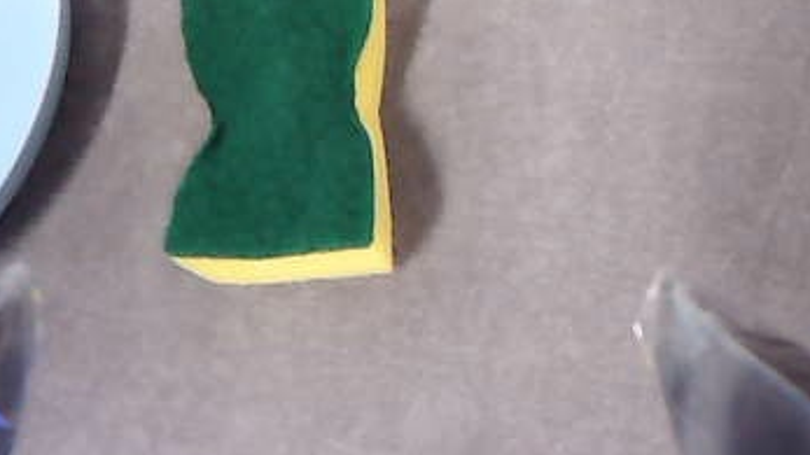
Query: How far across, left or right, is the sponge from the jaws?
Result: Left 1.9 centimetres
